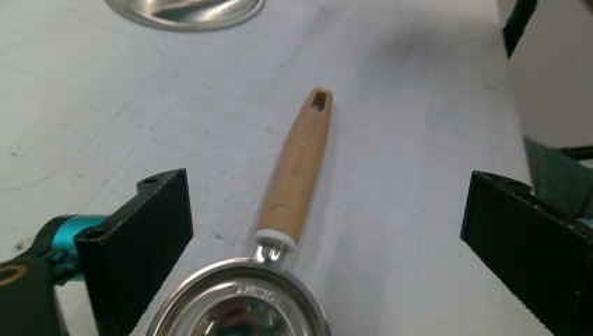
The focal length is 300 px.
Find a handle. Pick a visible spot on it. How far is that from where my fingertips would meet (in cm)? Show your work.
Where the fingertips would meet: at (322, 188), depth ≈ 11.4 cm
Handle: at (298, 174), depth ≈ 16.7 cm
Forward = object depth - fingertip depth = 16.7 - 11.4 = 5.3 cm
Right of the fingertips ≈ -0.9 cm
Down from the fingertips ≈ -0.4 cm
Distance = √(forward² + right² + down²) = √(5.3² + (-0.9)² + (-0.4)²) = 5.4 cm
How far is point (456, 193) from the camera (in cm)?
19.6
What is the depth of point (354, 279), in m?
0.155
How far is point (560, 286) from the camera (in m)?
0.061
